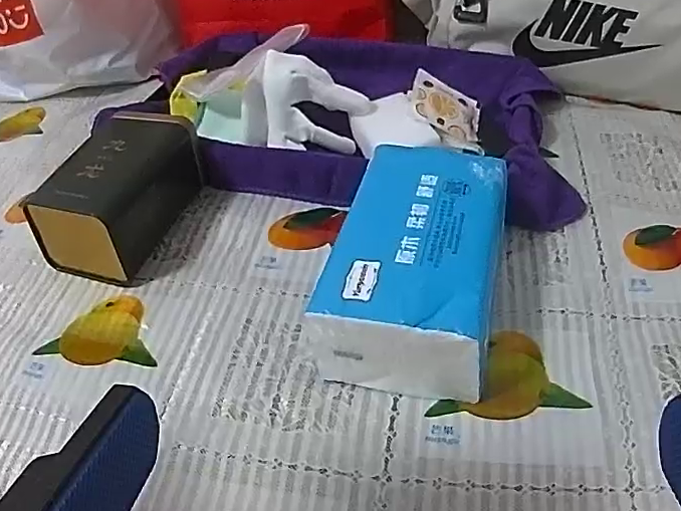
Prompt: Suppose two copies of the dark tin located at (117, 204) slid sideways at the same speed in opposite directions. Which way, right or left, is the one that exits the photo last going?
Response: right

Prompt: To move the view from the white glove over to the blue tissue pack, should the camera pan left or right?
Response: right

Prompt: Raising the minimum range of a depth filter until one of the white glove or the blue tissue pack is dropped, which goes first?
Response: the blue tissue pack

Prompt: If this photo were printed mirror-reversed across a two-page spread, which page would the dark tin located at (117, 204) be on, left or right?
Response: right

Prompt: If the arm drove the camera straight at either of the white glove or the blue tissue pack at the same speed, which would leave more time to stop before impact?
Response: the white glove

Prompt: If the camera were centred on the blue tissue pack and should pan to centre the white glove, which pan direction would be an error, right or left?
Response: right

